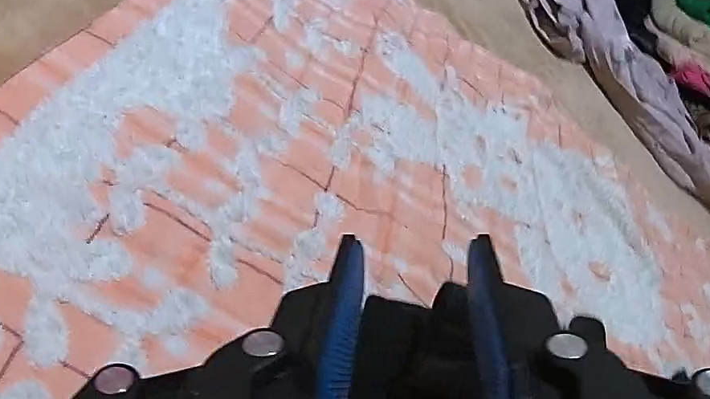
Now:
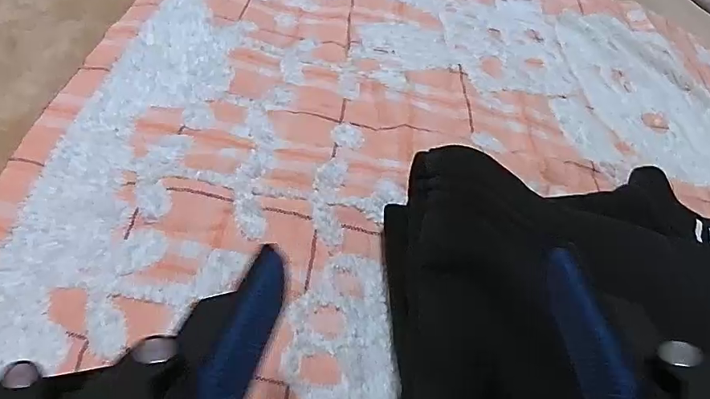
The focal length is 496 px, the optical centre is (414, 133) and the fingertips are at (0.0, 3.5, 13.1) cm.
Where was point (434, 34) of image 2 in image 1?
[428, 126]
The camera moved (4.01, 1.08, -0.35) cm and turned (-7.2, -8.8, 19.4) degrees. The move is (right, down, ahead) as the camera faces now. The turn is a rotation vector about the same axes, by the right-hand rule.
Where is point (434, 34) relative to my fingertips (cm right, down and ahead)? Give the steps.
Same point in image 1: (428, 126)
Lens distortion: small
Without the rotation = (428, 126) rotated by (7.2, 8.8, -19.4) degrees = (490, 46)
Parallax in x = 490 - 434 = 56 px
Pixels from centre = 490 - 414 = 76 px
Depth = (focal length * move right - pixels from centre * move ahead) / parallax = (496 * 4.01 - 76 * (-0.35)) / 56 = (1988.96 - (-26.6)) / 56 = 2015.56 / 56 = 36.0 cm
Right of the camera = (x - centre x) * depth / focal length = (434 - 414) * 36.0 / 496 = 1.5 cm
Down from the camera = (y - centre y) * depth / focal length = (34 - 133) * 36.0 / 496 = -7.2 cm
From the fingertips = (right, down, depth) - fingertips = (1.5, -7.2, 36.0) - (0.0, 3.5, 13.1) = (1.5, -10.7, 22.9) cm
Would closing now pinch that exact spot? no
